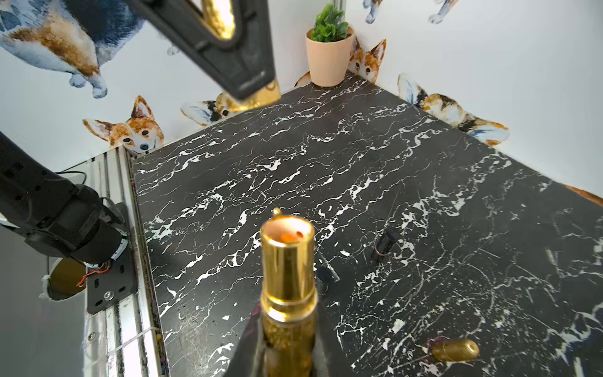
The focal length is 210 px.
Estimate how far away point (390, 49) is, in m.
0.590
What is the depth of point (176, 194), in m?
0.457
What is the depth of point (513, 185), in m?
0.398
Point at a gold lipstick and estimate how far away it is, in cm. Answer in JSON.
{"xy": [290, 297], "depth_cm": 5.9}
